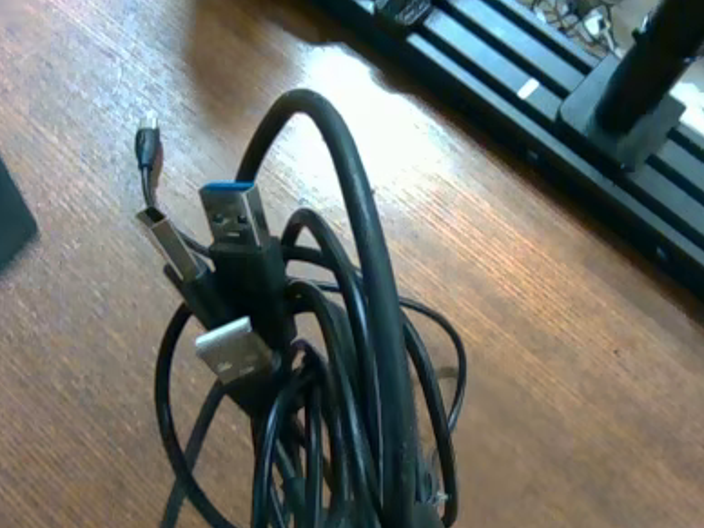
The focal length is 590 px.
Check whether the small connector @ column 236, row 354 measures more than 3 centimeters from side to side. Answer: Nope
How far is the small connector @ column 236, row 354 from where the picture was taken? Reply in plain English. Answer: I'd say 13.1 centimeters.
